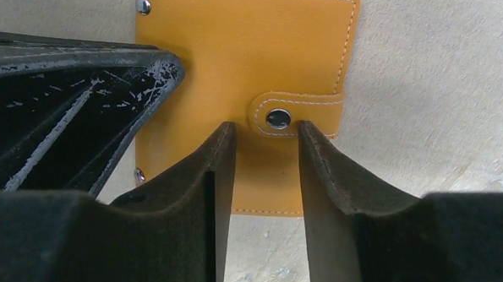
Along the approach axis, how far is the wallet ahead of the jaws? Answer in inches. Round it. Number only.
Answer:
1
